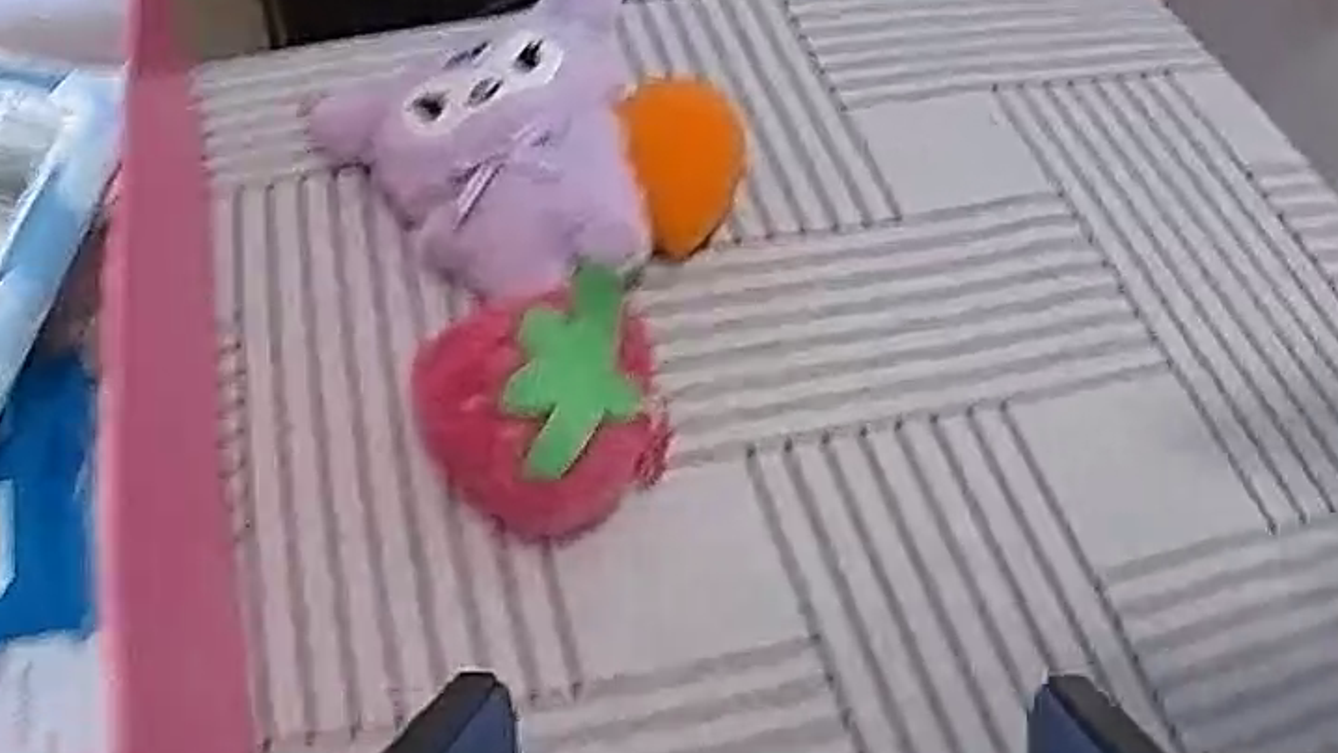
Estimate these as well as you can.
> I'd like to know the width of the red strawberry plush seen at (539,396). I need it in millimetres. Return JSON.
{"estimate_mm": 56}
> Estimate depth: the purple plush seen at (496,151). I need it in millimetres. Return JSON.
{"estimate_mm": 374}
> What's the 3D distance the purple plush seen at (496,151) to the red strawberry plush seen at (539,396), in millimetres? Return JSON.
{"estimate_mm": 92}
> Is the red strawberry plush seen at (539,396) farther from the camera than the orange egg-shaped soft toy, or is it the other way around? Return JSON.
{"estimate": "orange egg-shaped soft toy"}
